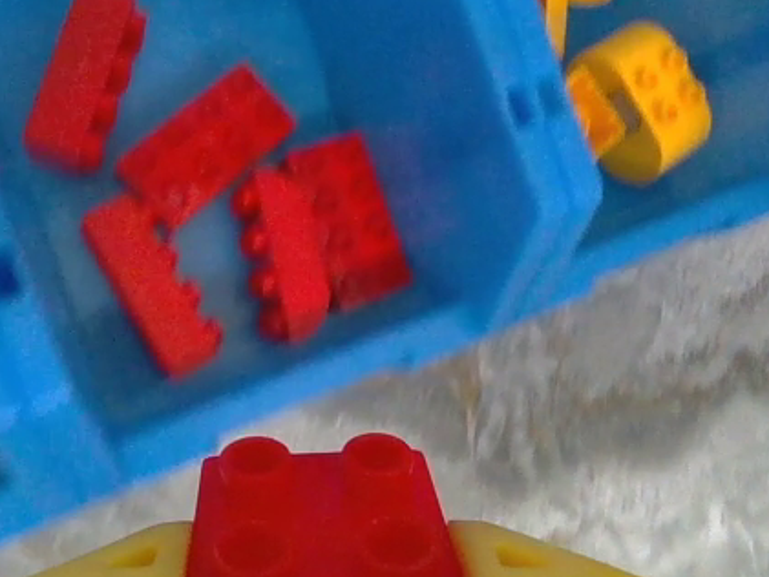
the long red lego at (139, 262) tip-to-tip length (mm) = 63
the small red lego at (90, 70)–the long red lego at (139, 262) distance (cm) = 7
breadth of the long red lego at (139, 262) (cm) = 2
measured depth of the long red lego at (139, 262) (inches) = 10
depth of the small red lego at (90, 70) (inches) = 10
